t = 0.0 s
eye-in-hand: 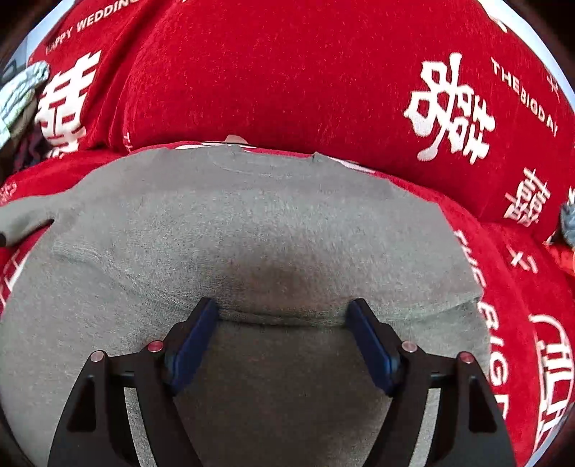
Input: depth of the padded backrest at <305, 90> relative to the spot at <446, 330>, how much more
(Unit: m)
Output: 0.129
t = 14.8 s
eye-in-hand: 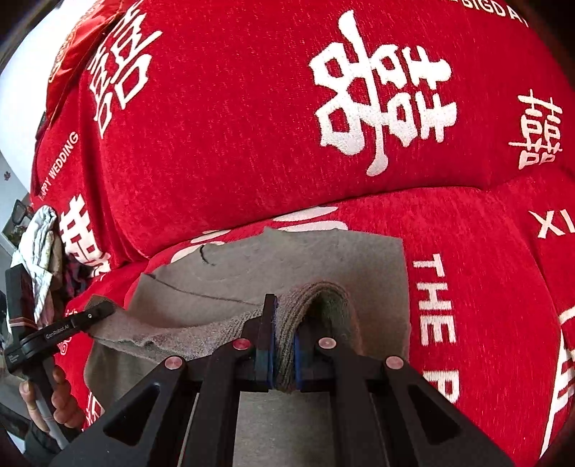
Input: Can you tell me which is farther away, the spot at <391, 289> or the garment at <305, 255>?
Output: garment at <305, 255>
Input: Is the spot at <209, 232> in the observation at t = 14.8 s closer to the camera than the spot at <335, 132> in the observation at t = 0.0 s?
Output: Nope
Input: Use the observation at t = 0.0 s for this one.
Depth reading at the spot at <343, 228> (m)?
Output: 0.172
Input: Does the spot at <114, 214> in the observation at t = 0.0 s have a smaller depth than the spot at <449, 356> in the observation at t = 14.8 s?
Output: Nope
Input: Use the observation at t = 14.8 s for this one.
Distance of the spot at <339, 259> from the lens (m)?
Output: 0.234
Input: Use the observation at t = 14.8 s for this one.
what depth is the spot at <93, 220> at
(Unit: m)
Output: 0.418
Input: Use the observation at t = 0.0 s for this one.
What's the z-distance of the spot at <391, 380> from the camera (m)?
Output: 0.060
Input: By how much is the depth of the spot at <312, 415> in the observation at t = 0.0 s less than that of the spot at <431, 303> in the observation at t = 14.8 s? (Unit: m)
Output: 0.083
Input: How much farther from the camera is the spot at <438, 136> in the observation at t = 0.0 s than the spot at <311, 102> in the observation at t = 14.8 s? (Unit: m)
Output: 0.032
